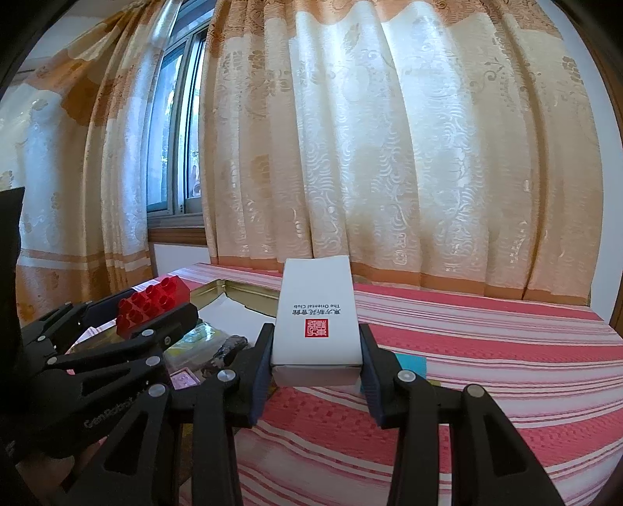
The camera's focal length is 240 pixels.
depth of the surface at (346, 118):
46.1 cm
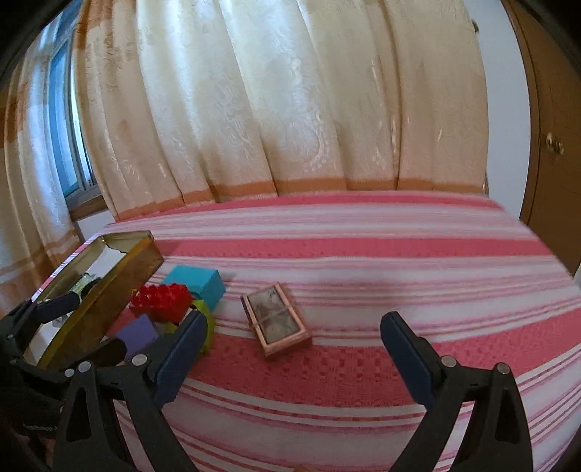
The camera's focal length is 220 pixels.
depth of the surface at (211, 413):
12.3 cm
